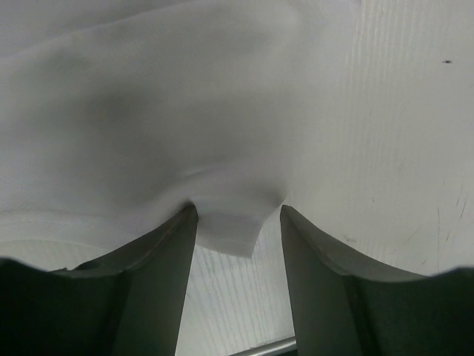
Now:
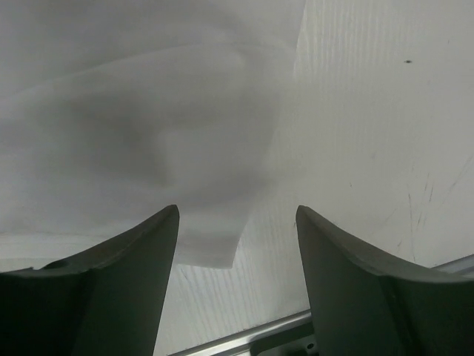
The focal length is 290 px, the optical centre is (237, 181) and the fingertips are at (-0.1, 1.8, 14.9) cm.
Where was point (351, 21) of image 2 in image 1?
[383, 13]
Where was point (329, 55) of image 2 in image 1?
[355, 55]
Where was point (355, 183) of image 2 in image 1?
[378, 198]
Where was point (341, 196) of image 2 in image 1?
[361, 212]
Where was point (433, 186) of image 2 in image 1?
[466, 201]
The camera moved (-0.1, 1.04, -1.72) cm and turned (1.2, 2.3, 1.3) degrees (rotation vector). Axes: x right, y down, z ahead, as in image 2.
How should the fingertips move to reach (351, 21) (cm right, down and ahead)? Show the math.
In image 1: (383, 13)
Lens distortion: small
Corrected for the turn = (383, 13) rotated by (-1.2, -2.3, -1.3) degrees = (363, 21)
Disparity in x = 363 − 351 = 12 px
Pixels from centre = 363 − 237 = 126 px
Depth = (focal length × move right − pixels from centre × move ahead) / disparity = (290 × (-0.1) − 126 × (-1.72)) / 12 = (-29 − (-216.72)) / 12 = 187.72 / 12 = 15.6 cm
Right of the camera = (x − centre x) × depth / focal length = (351 − 237) × 15.6 / 290 = 6.1 cm
Down from the camera = (y − centre y) × depth / focal length = (21 − 181) × 15.6 / 290 = -8.6 cm
From the fingertips = (right, down, depth) − fingertips = (6.1, -8.6, 15.6) − (-0.1, 1.8, 14.9) = (6.2, -10.4, 0.7) cm
Is that point where the fingertips would close? no
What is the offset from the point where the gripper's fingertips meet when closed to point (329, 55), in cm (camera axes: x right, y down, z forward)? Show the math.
In image 1: (355, 55)
Lens distortion: small
Corrected for the turn = (355, 55) rotated by (-1.2, -2.3, -1.3) degrees = (338, 62)
Disparity in x = 338 − 329 = 9 px, too small to triangulate
Estimated depth ≈ 15.7 cm
Right of the camera = (x − centre x) × depth / focal length = (329 − 237) × 15.7 / 290 = 5.0 cm
Down from the camera = (y − centre y) × depth / focal length = (55 − 181) × 15.7 / 290 = -6.8 cm
From the fingertips = (right, down, depth) − fingertips = (5.0, -6.8, 15.7) − (-0.1, 1.8, 14.9) = (5.1, -8.6, 0.8) cm
Is that point where the fingertips would close? no
